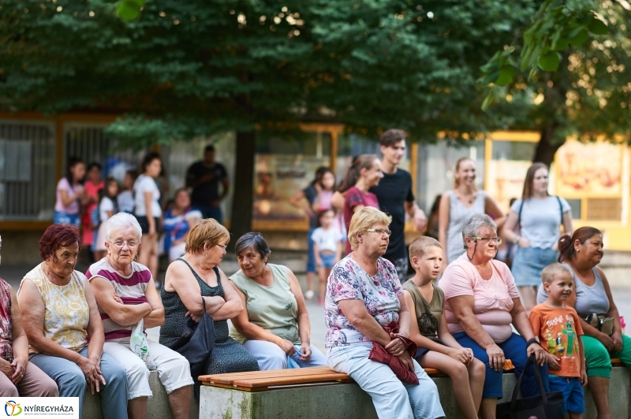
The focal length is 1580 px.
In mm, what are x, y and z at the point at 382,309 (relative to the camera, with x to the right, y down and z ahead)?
(427, 631, 10016)

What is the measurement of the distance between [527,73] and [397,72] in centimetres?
454

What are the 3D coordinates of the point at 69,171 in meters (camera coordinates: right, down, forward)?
(-4.06, -0.63, 26.08)

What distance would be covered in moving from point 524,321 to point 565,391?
1.90 ft

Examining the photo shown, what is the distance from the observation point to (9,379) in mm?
8555

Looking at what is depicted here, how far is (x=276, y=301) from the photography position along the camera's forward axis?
441 inches

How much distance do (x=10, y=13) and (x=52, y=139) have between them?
7.69 m

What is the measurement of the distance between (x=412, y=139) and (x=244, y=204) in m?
3.30

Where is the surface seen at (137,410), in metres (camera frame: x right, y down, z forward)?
(-1.05, 1.19, 9.33)

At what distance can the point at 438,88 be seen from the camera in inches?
975

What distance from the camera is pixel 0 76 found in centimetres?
2695

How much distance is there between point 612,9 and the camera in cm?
2921

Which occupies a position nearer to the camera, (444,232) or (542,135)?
(444,232)

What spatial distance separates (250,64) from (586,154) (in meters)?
18.7

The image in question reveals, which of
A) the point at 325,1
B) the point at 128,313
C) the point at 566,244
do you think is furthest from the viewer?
the point at 325,1

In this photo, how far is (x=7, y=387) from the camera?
8341 millimetres

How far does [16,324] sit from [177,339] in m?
1.66

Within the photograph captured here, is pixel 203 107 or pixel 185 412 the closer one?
pixel 185 412

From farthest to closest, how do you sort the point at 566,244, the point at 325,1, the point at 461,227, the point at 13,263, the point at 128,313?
the point at 13,263, the point at 325,1, the point at 461,227, the point at 566,244, the point at 128,313

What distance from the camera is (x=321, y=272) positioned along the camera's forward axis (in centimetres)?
2250

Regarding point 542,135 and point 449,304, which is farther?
point 542,135

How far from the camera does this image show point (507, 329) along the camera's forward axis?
11.2 m

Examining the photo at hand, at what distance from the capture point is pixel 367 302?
9.93 meters
